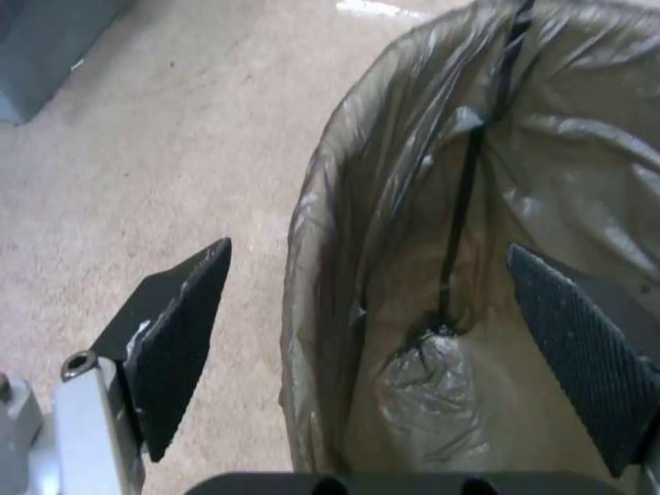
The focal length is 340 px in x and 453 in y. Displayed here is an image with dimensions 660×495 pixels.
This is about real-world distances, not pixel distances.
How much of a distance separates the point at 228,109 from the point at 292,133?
97 mm

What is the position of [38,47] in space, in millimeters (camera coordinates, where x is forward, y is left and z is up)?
(456, 398, 209)

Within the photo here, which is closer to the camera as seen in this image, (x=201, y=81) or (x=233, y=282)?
(x=233, y=282)

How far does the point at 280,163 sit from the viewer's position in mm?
436

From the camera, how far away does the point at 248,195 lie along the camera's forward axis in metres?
0.413

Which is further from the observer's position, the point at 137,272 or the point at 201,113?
the point at 201,113

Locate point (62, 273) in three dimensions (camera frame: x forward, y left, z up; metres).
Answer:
(0.362, 0.289, -0.018)

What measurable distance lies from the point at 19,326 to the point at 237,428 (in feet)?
0.795

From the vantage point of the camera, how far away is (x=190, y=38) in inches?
21.31

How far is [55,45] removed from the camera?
18.82 inches

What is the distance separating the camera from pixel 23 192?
0.409 m

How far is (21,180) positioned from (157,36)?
0.833ft

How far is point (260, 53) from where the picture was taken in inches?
20.80

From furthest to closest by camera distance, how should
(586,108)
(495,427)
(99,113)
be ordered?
(99,113) → (495,427) → (586,108)

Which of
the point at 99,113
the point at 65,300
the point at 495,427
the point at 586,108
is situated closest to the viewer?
the point at 586,108

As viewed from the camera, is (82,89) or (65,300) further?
(82,89)

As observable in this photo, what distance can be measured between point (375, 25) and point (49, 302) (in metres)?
0.533

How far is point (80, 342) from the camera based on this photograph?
0.332m

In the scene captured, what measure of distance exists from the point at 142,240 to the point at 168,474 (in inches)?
7.58

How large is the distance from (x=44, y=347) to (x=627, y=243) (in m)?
0.476

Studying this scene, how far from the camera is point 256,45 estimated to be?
537mm

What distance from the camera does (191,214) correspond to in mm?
397

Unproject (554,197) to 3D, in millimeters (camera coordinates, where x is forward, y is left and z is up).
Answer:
(210, -139, 25)
